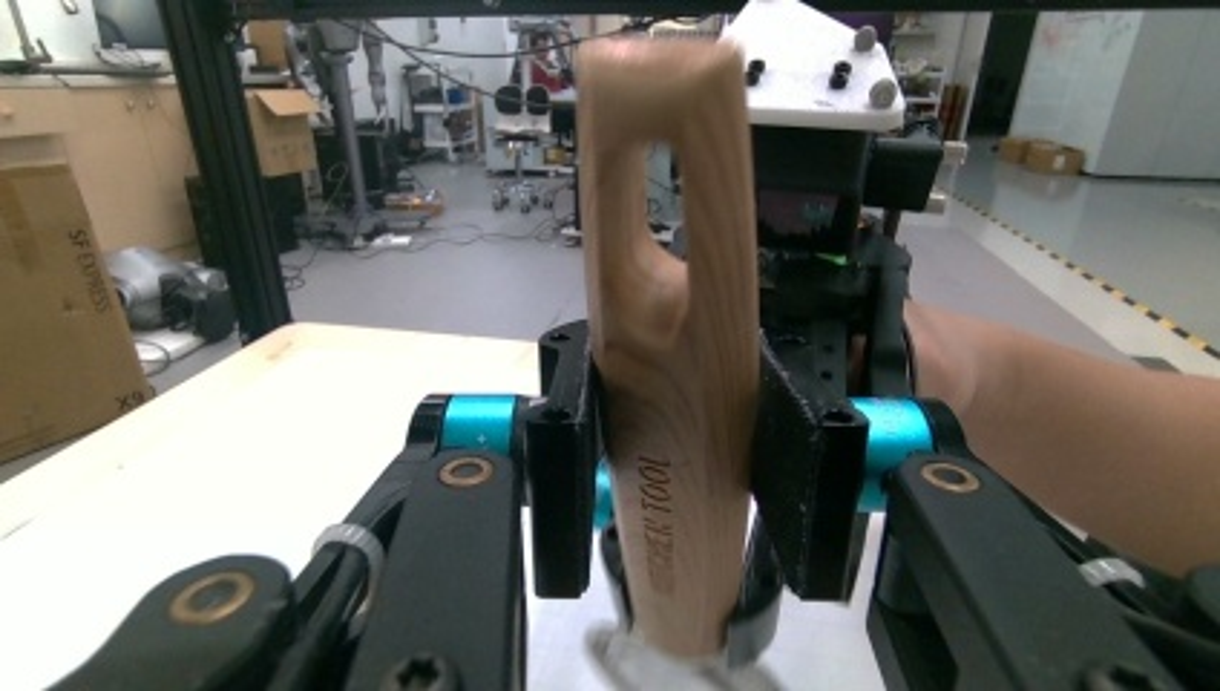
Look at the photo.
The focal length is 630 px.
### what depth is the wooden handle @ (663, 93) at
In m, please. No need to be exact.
about 0.07 m

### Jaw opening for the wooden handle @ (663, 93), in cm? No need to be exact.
about 2 cm

